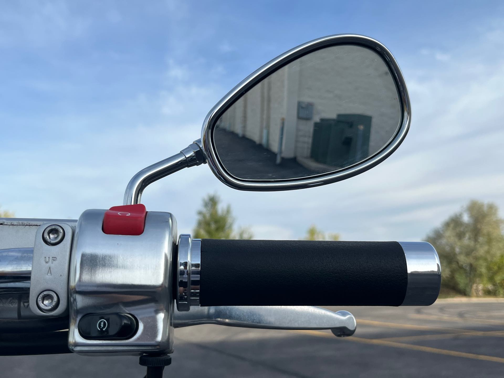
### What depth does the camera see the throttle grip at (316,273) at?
Estimated at 37.2 cm.

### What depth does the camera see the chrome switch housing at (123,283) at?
Estimated at 33.8 cm.

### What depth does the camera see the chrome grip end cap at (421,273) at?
Estimated at 37.0 cm.

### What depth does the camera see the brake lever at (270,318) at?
Estimated at 46.7 cm.

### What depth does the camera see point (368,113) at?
Estimated at 56.5 cm.

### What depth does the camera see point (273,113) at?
Estimated at 54.0 cm.

